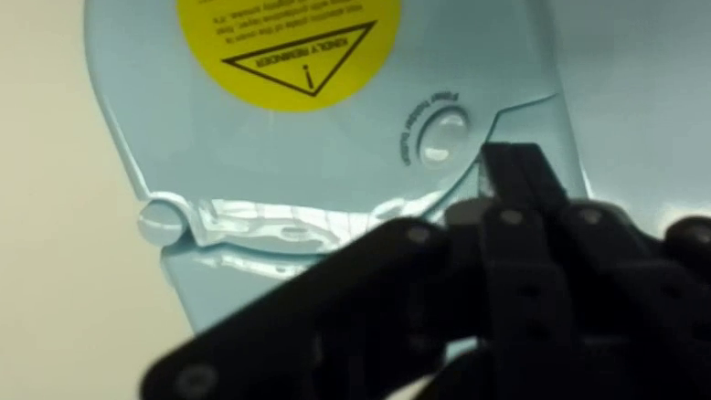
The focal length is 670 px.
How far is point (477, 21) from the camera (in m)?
0.19
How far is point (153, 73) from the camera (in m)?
0.20
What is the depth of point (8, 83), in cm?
42.4
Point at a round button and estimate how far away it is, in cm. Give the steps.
Position in the image: (447, 126)
Endpoints: (421, 158), (465, 114)
Size in the image = √((465 - 421)² + (158 - 114)²) = 62 px
Actual size ≈ 1.9 cm
Distance from the camera = focal length · actual size / size in the image = 670 · 1.9 / 62 = 20.5 cm
